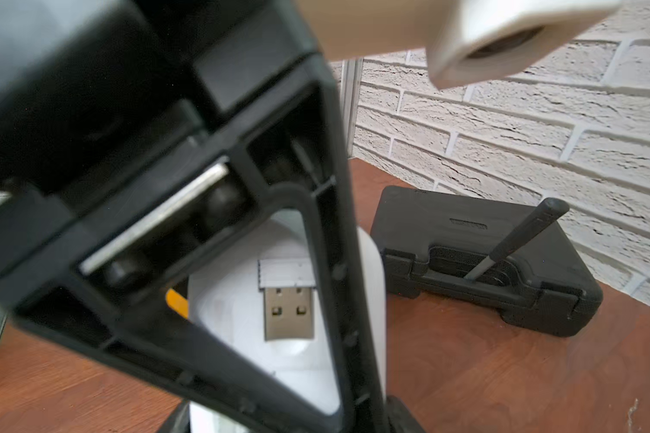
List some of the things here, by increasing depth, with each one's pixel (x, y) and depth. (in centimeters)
1. black handle screwdriver: [548, 211], 23.7 cm
2. black plastic case: [428, 241], 35.9 cm

